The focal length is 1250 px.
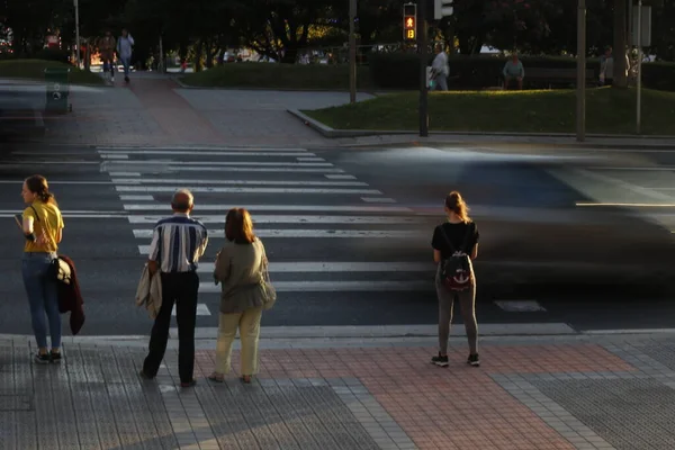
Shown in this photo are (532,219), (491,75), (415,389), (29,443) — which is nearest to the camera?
(29,443)

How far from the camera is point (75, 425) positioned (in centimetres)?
860

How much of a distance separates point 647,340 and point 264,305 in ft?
13.0

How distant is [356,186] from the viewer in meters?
22.1

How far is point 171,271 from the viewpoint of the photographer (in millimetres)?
9781

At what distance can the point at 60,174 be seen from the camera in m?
23.0

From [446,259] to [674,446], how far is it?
287 cm

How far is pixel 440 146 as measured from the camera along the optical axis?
2880 cm

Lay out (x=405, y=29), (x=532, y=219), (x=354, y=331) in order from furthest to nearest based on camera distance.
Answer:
1. (x=405, y=29)
2. (x=532, y=219)
3. (x=354, y=331)

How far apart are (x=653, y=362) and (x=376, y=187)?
37.5 ft

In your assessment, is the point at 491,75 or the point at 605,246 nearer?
the point at 605,246

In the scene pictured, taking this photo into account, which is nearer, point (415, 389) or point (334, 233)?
point (415, 389)

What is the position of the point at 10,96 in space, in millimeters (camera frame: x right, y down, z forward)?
(-6560, -2586, 25047)

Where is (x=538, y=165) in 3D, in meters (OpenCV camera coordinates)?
(2.60, -0.77, 16.17)

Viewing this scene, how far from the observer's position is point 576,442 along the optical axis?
852 cm

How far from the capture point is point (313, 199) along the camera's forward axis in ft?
67.1

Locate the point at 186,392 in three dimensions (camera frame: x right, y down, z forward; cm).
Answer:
(-117, 129, 967)

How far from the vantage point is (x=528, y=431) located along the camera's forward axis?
346 inches

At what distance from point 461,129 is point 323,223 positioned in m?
15.0

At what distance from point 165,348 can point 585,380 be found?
3.50m

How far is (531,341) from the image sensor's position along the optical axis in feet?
39.1

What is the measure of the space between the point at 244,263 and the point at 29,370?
198 centimetres

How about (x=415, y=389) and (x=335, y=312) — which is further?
(x=335, y=312)
